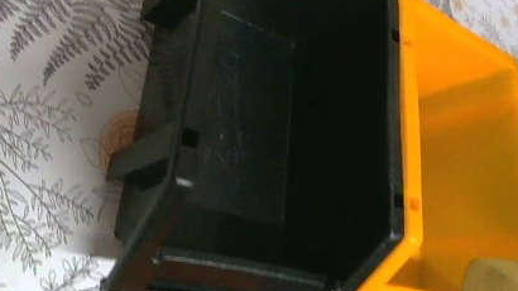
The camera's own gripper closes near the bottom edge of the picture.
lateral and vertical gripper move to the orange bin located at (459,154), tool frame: Right 6.6 inches; down 4.2 inches
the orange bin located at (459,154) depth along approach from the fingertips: 8.6 inches
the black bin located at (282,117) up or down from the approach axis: Down
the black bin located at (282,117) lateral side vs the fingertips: Right
